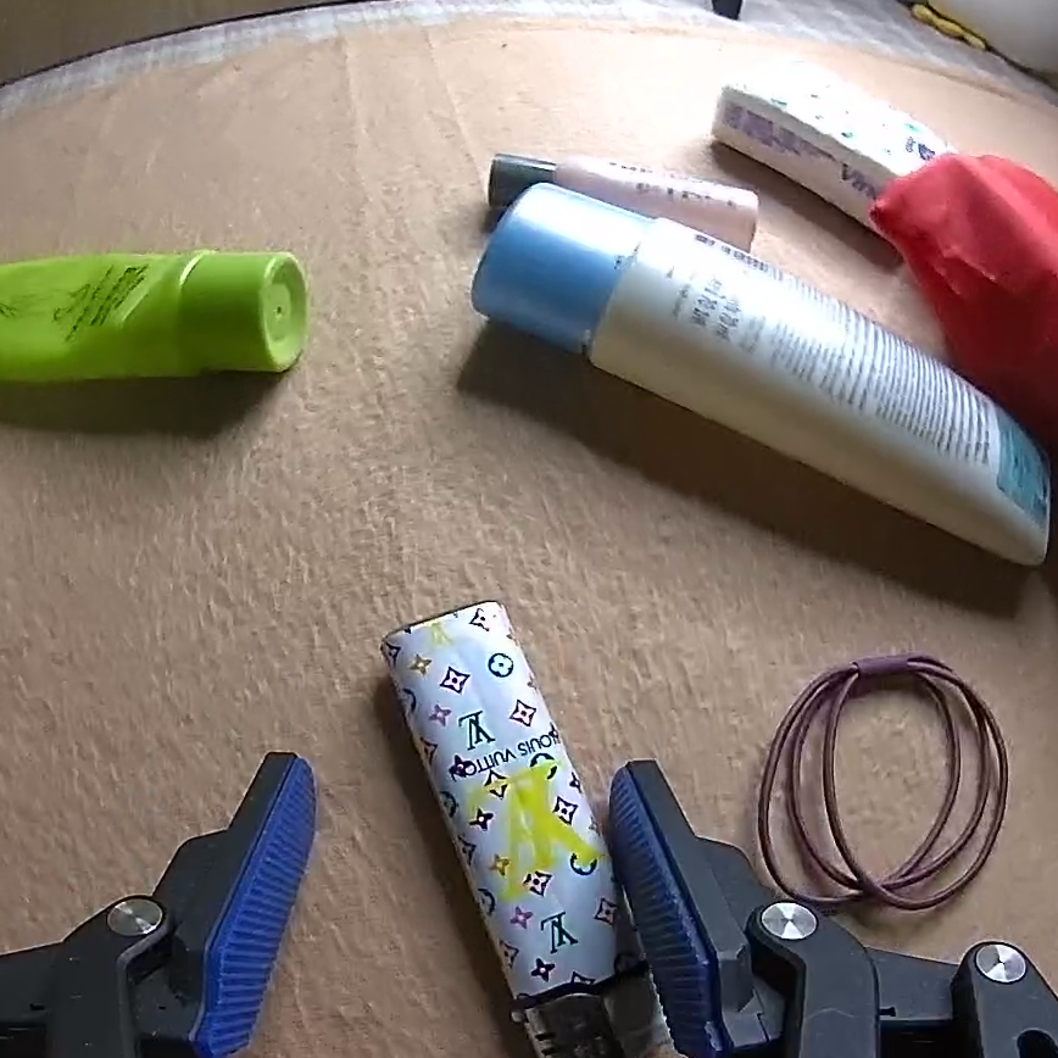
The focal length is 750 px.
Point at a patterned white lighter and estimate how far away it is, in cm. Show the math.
Position in the image: (507, 818)
Edges: (463, 866), (596, 816)
Size in the image = √((596 - 463)² + (866 - 816)²) = 142 px
Real size ≈ 2.2 cm
Depth = focal length × real size / size in the image = 750 × 2.2 / 142 = 11.6 cm
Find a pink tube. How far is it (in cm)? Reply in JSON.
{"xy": [642, 188], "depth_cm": 17.0}
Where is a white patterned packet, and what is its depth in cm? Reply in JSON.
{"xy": [824, 142], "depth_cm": 17.9}
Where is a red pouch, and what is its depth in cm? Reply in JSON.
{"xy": [1042, 316], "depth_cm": 12.6}
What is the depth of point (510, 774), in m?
0.114
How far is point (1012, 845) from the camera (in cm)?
11.8
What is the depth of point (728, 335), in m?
0.137
